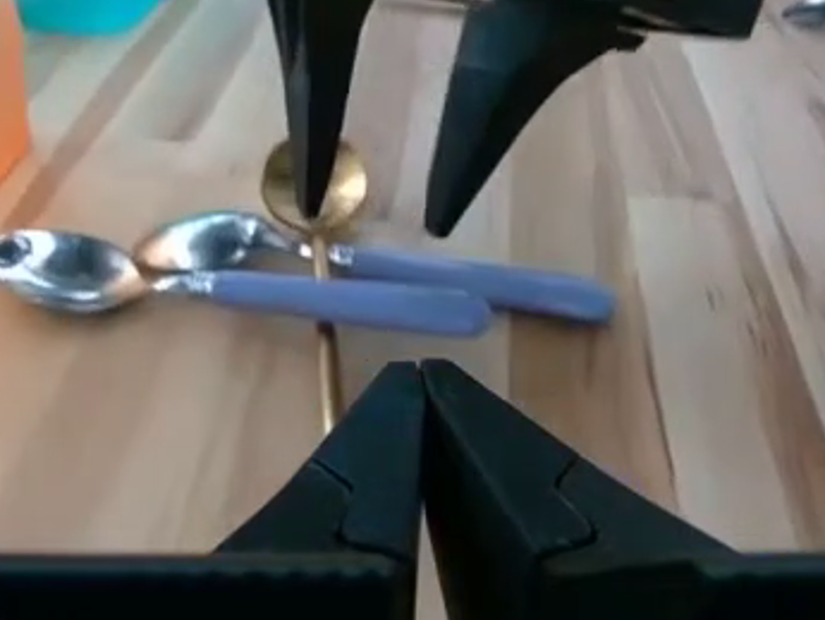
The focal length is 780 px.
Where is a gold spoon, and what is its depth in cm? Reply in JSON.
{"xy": [352, 180], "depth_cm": 30.4}
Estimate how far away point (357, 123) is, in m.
0.34
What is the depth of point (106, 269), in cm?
25.7
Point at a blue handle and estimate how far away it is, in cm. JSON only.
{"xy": [357, 302], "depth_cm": 23.8}
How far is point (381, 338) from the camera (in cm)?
24.6
